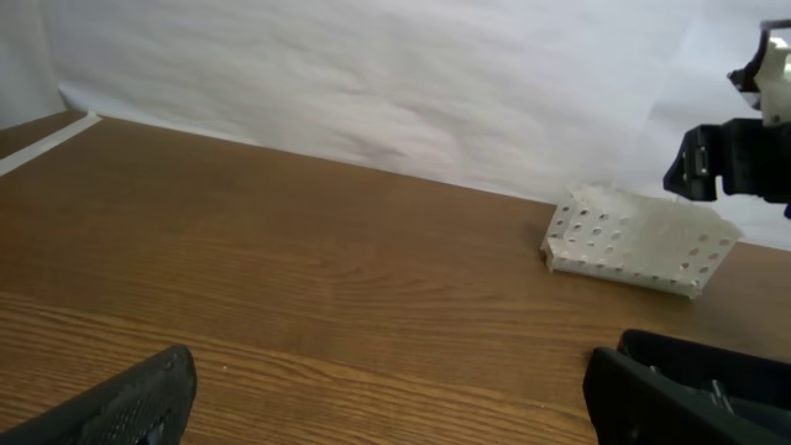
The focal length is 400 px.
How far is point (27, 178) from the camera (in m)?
0.47
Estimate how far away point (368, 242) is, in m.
0.46
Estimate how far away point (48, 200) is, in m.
0.43
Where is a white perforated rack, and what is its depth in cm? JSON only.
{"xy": [651, 242], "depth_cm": 45.1}
